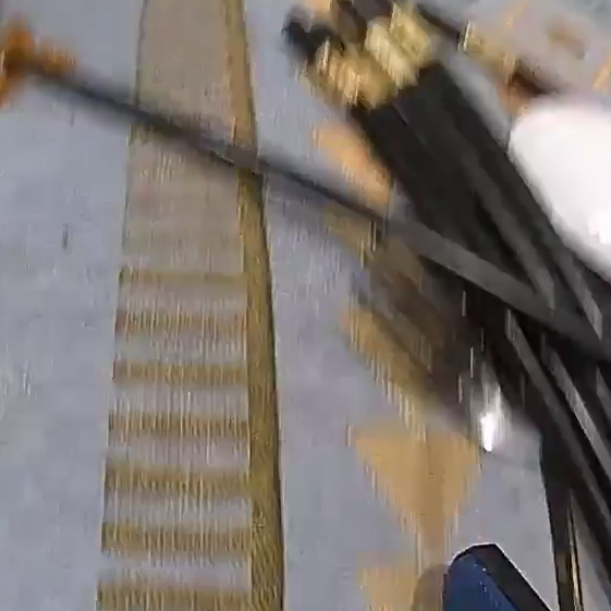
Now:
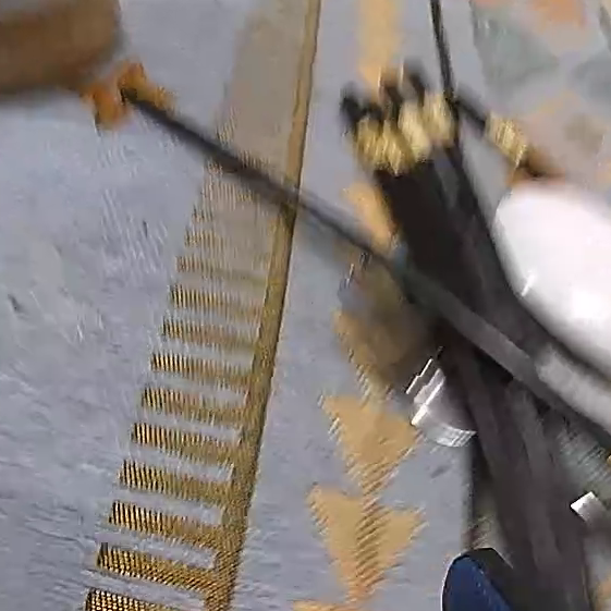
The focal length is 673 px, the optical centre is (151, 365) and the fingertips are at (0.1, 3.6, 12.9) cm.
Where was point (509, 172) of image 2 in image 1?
[501, 90]
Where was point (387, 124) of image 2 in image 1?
[351, 48]
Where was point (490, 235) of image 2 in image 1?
[512, 167]
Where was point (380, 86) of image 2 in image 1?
[332, 4]
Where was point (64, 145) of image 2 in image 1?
out of view
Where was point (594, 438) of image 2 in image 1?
out of view
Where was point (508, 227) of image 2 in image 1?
[528, 154]
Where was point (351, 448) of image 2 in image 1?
[399, 498]
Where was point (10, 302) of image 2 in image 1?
out of view
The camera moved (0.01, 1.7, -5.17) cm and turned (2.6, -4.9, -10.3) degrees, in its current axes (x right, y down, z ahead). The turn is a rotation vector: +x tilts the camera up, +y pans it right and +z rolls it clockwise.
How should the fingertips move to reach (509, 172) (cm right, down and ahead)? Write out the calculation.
In image 1: (501, 90)
Lens distortion: noticeable, but triangulation still works here
Without the rotation = (501, 90) rotated by (-2.6, 4.9, 10.3) degrees = (615, 186)
Parallax in x = 615 - 509 = 106 px
Pixels from centre = 615 - 151 = 464 px
Depth = (focal length * move right - pixels from centre * move ahead) / parallax = (673 * 0.01 - 464 * (-5.17)) / 106 = (6.73 - (-2398.88)) / 106 = 2405.61 / 106 = 22.7 cm
Right of the camera: about 13.9 cm
Down from the camera: about -7.5 cm
Offset = (right, down, depth) - fingertips = (13.9, -7.5, 22.7) - (0.1, 3.6, 12.9) = (13.8, -11.1, 9.8) cm
Is that point where the fingertips would close? no
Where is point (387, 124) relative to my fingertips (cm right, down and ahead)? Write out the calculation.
In image 1: (351, 48)
Lens distortion: noticeable, but triangulation still works here
Without the rotation = (351, 48) rotated by (-2.6, 4.9, 10.3) degrees = (463, 121)
Parallax in x = 463 - 387 = 76 px
Pixels from centre = 463 - 151 = 312 px
Depth = (focal length * move right - pixels from centre * move ahead) / parallax = (673 * 0.01 - 312 * (-5.17)) / 76 = (6.73 - (-1613.04)) / 76 = 1619.77 / 76 = 21.3 cm
Right of the camera: about 8.2 cm
Down from the camera: about -8.4 cm
Offset = (right, down, depth) - fingertips = (8.2, -8.4, 21.3) - (0.1, 3.6, 12.9) = (8.1, -12.0, 8.4) cm
Is that point where the fingertips would close? no
